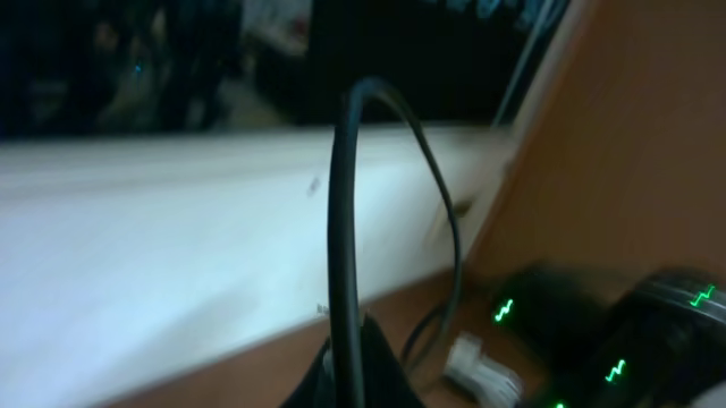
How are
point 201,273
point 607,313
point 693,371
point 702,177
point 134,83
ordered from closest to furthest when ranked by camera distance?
1. point 693,371
2. point 607,313
3. point 134,83
4. point 201,273
5. point 702,177

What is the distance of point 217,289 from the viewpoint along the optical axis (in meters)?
0.550

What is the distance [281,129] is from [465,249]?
0.679m

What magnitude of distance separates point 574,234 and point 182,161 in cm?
78.3

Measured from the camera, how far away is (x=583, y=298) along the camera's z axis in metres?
0.297

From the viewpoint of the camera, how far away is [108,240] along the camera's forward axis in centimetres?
40.7

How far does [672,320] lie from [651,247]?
586mm

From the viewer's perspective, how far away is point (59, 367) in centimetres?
46.1

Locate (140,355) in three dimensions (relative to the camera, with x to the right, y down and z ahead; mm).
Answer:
(-325, 219, 530)

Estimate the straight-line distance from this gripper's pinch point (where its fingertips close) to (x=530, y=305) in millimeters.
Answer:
263

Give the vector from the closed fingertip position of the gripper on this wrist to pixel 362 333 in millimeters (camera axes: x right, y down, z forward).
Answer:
(1, -6, -17)

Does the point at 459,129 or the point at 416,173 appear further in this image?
the point at 459,129

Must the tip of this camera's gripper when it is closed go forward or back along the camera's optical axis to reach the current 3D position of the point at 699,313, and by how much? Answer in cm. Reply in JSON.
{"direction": "forward", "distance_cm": 12.6}

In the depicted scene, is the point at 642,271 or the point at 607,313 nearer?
the point at 607,313

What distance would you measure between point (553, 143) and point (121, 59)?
31.67 inches

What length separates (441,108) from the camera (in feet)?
2.359

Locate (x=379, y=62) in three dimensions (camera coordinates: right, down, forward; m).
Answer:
(0.024, -0.219, 0.568)

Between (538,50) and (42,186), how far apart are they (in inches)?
34.81

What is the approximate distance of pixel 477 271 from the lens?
1.034m

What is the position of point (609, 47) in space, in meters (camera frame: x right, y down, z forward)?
(0.472, -0.303, 0.699)

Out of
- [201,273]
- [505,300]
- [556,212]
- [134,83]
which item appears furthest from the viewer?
[556,212]

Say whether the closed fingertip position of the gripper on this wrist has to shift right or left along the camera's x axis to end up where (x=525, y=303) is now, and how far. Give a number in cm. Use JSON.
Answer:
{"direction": "right", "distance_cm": 14.0}

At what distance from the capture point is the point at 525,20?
2.356 ft

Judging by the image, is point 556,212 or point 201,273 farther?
point 556,212

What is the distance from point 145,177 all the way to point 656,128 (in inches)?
32.23

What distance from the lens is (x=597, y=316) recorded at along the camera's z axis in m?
0.275

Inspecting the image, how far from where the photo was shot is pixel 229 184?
1.515ft
